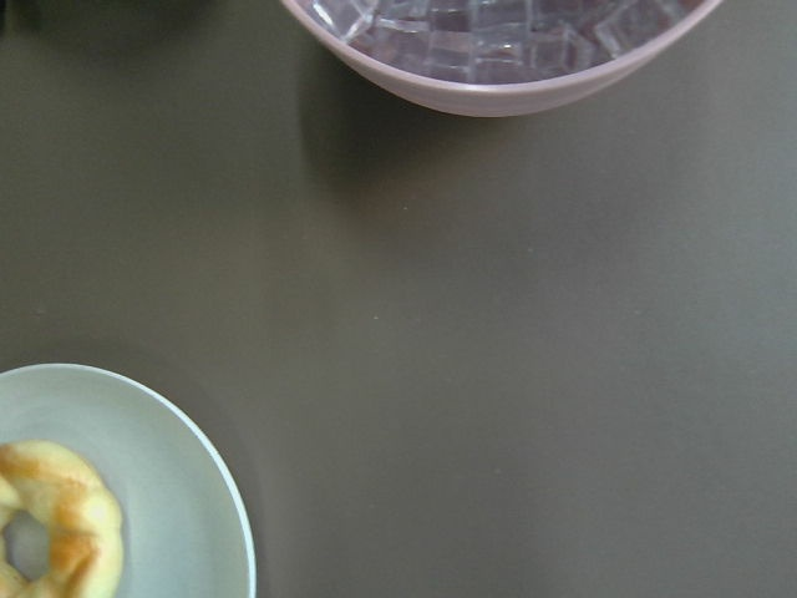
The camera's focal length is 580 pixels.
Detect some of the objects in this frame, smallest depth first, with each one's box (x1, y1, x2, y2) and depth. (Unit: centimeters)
- pink bowl: [281, 0, 722, 117], 21.1 cm
- ring-shaped bread: [0, 440, 123, 598], 27.6 cm
- white plate: [0, 364, 255, 598], 29.1 cm

